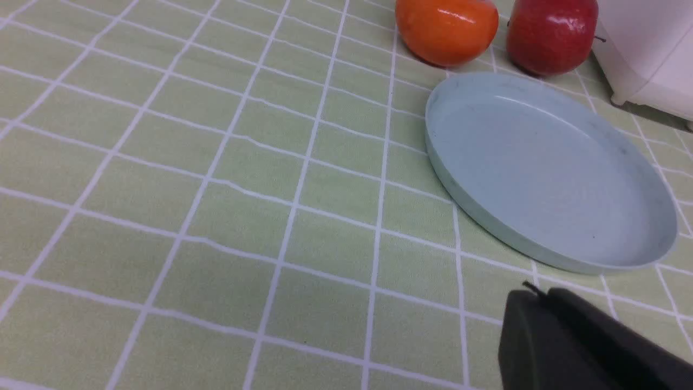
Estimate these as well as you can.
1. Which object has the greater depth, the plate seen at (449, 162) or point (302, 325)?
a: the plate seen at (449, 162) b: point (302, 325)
a
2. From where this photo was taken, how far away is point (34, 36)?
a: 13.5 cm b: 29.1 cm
b
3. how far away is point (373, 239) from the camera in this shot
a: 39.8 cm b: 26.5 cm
b
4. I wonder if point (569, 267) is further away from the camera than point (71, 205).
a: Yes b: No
a
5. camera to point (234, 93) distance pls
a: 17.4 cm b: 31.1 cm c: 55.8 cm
b
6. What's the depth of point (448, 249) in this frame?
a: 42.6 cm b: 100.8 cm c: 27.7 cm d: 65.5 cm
c
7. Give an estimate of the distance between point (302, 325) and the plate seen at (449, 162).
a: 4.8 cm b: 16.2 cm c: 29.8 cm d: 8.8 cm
b
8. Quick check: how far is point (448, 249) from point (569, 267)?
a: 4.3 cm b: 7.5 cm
b
